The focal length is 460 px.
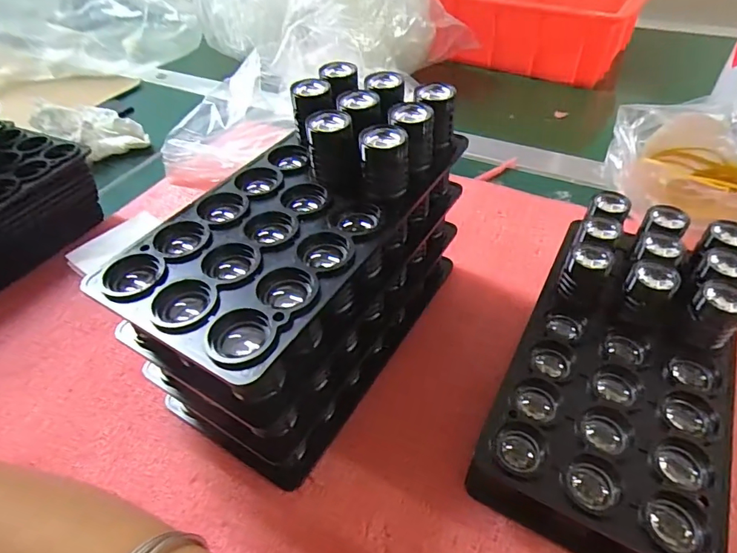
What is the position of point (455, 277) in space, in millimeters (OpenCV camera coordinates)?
(64, 1, 336)

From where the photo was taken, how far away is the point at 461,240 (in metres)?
0.36

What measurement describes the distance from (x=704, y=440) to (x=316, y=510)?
18.6cm

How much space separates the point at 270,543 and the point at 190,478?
0.06 m

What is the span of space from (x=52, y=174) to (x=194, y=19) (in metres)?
0.33

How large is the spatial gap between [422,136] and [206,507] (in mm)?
219

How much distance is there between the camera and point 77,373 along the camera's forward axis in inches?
11.38

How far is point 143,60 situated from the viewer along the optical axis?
0.67 m

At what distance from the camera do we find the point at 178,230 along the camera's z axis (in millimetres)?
225

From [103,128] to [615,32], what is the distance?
0.58m

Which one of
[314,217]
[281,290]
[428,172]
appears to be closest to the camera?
[281,290]

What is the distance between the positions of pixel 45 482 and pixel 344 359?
5.78 inches

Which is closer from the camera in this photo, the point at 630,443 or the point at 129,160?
the point at 630,443

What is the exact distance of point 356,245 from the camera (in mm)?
212

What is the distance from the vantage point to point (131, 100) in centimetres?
60.7

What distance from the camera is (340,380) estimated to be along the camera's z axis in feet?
0.82

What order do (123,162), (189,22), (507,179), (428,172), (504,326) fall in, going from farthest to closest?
(189,22) → (123,162) → (507,179) → (504,326) → (428,172)

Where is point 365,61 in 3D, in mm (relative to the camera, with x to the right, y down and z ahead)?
(-3, -218, 465)

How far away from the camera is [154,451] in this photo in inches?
10.10

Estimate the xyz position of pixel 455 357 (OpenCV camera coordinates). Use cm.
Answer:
(5.4, 5.0, 28.5)

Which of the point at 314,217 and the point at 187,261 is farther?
the point at 314,217

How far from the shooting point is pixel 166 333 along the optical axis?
0.18 meters

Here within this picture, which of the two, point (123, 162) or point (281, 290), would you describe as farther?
point (123, 162)
